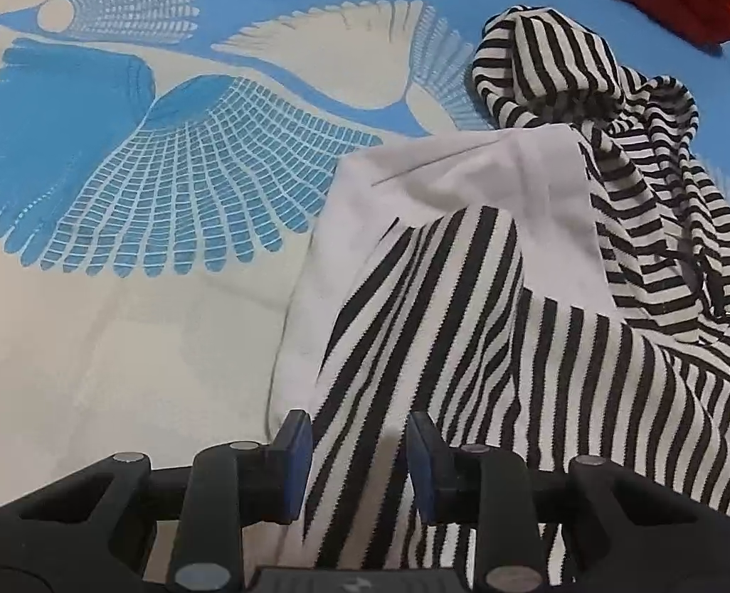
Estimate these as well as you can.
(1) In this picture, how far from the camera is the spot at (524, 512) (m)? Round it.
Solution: 0.08
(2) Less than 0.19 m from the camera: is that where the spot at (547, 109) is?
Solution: No.
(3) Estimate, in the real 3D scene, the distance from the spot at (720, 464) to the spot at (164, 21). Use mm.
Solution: 450
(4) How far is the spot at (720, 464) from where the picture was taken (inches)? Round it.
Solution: 8
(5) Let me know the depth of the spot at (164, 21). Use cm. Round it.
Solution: 33
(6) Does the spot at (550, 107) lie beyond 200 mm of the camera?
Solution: Yes.
